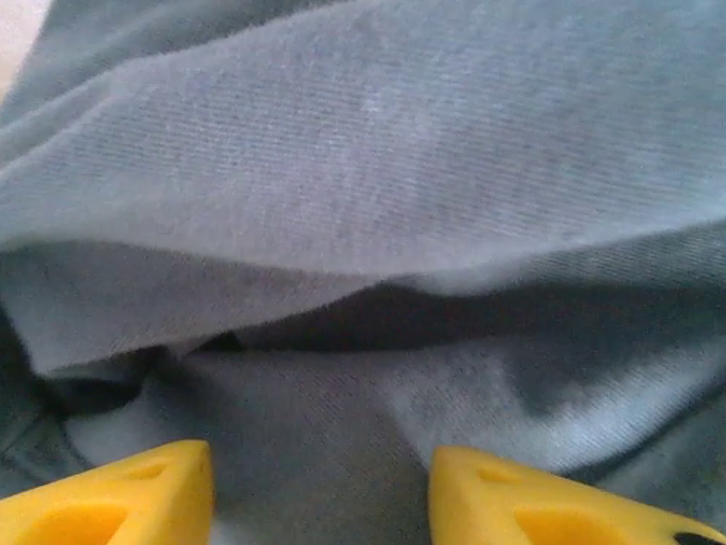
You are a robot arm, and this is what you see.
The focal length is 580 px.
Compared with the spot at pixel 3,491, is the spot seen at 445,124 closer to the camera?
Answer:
Yes.
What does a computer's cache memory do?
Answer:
It keeps often-used data close to the processor so it can be reached faster.
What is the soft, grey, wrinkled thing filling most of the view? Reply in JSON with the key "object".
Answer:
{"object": "fabric"}
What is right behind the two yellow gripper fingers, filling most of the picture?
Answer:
A crumpled grey cloth
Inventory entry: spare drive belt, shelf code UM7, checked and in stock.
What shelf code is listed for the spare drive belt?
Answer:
The shelf code listed for the spare drive belt is UM7.
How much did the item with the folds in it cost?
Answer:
I can't tell its price from the photo.
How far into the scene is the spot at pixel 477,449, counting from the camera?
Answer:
Its depth is about 3.5 inches.
